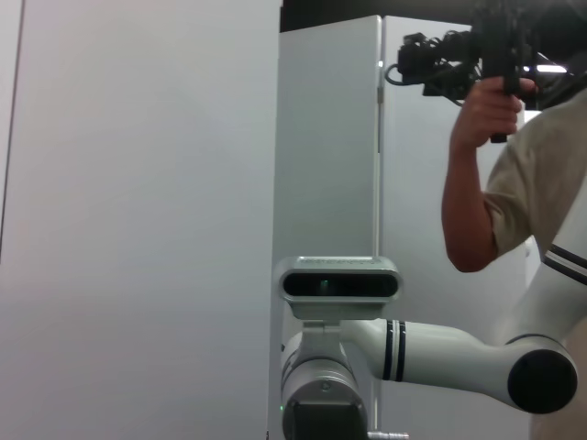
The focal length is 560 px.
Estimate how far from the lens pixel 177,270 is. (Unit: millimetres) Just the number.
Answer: 815
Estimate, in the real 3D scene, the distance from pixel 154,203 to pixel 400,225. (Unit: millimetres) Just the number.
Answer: 626
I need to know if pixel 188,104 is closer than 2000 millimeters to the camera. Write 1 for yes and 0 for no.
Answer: 1
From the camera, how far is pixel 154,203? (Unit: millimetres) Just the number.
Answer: 820
